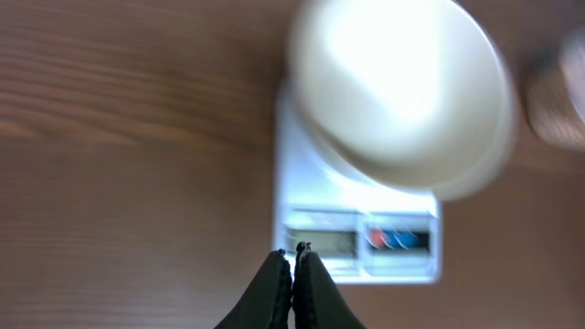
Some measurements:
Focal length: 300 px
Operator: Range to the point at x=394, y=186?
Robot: 0.186 m.
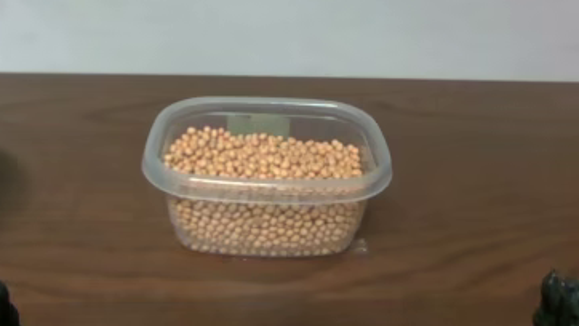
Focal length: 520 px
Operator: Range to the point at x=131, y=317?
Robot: 0.303 m.
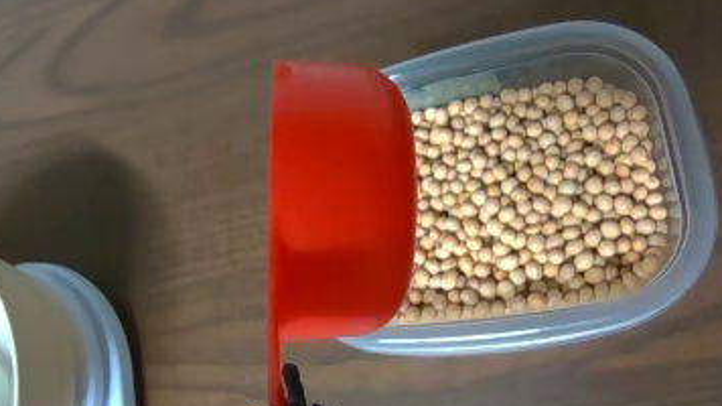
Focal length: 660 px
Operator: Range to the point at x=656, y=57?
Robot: 0.254 m.
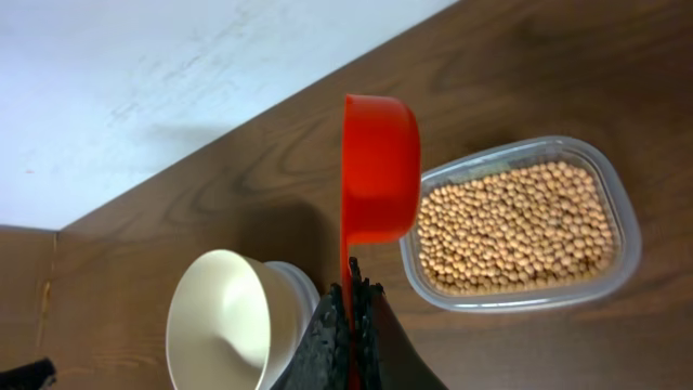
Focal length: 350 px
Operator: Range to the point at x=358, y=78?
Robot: 0.464 m.
